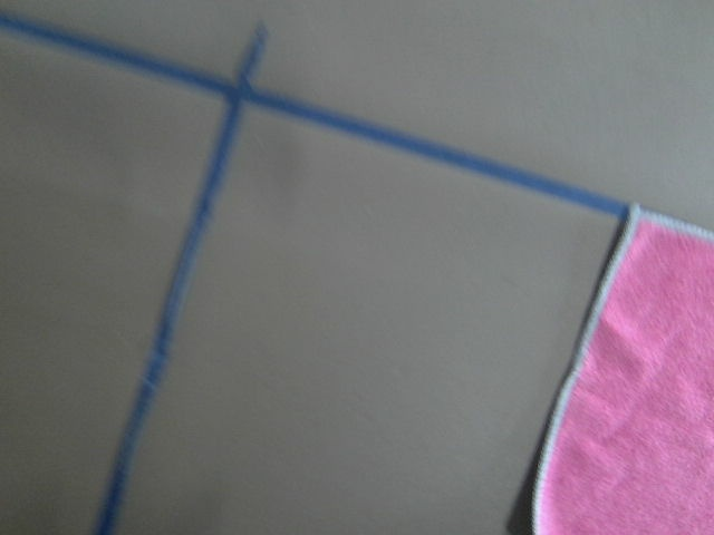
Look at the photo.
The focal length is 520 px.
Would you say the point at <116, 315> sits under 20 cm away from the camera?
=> No
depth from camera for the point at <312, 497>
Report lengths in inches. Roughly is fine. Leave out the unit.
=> 13
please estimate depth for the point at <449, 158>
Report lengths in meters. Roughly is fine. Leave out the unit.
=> 0.31
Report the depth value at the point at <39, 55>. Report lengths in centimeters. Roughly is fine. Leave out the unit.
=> 29
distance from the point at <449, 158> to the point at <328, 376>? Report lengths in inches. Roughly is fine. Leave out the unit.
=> 6
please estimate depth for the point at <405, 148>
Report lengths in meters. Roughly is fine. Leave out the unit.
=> 0.31
